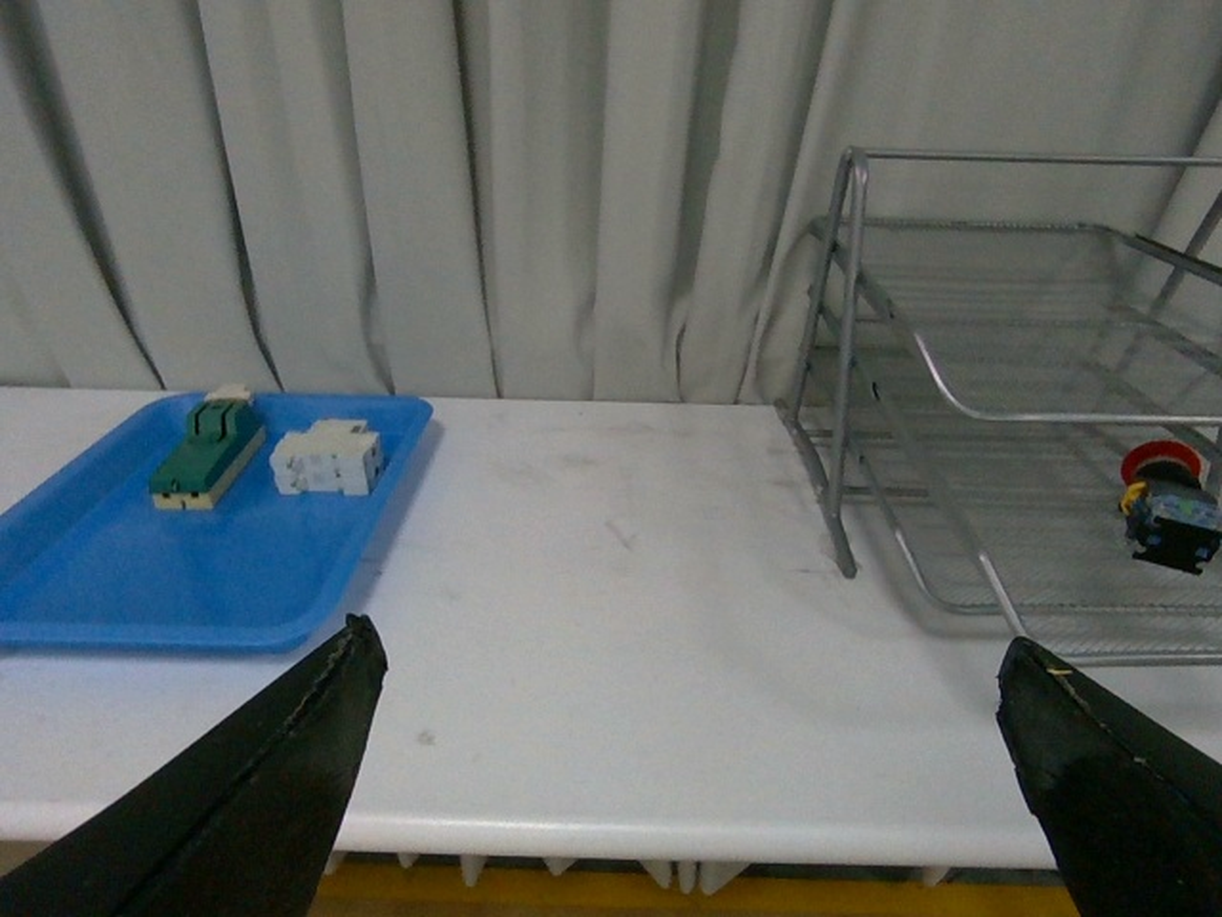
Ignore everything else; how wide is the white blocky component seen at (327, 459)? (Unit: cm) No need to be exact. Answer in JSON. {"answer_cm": 8}
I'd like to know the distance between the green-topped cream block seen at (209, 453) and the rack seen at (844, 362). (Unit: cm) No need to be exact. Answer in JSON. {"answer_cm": 49}
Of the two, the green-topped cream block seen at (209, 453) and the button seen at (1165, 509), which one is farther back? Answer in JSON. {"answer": "green-topped cream block"}
